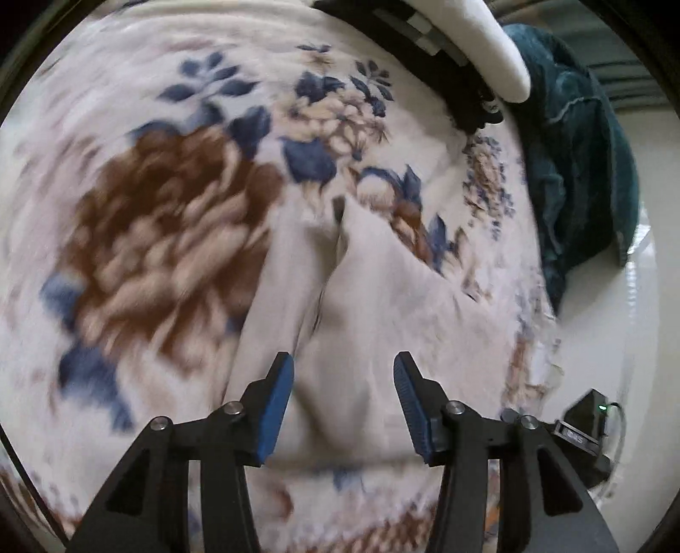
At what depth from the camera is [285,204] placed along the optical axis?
174 millimetres

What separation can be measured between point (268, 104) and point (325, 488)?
32.5cm

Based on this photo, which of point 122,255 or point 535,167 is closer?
point 122,255

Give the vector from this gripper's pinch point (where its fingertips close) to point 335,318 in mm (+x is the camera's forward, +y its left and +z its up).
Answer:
(41, 5, 13)

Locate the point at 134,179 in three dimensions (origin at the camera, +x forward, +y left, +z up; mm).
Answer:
(113, 129, 65)

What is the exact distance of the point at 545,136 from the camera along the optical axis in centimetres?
39.2

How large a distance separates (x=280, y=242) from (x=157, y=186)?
0.305 ft

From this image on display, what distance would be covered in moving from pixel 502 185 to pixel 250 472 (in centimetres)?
51.9

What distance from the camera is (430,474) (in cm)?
26.3

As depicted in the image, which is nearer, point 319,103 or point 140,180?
point 140,180

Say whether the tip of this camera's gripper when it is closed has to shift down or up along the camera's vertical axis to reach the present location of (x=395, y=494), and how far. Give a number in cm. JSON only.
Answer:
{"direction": "down", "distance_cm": 21.1}

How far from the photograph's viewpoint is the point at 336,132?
0.648 ft

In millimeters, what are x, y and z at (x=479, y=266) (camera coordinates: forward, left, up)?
(308, -177, 25)

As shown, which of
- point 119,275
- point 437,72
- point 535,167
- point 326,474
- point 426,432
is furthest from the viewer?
point 535,167

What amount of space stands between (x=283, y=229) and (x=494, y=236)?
316 millimetres

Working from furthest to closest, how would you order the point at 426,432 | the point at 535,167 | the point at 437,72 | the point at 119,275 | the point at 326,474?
the point at 535,167, the point at 437,72, the point at 326,474, the point at 119,275, the point at 426,432

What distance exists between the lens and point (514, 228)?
394 mm

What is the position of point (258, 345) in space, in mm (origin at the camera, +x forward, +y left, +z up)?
(155, 54, -38)

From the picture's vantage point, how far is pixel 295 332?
17.0 centimetres

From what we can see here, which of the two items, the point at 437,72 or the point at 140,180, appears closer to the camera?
the point at 140,180

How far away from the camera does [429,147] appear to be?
26.6 cm

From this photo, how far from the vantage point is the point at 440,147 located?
277 millimetres

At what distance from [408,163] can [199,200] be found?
0.203 m

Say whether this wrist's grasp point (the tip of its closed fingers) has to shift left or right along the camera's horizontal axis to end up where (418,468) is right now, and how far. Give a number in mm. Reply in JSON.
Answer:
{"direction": "right", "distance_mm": 89}

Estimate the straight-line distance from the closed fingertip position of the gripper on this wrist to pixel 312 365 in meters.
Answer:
0.045

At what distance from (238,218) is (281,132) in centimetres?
7.7

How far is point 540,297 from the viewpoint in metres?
0.491
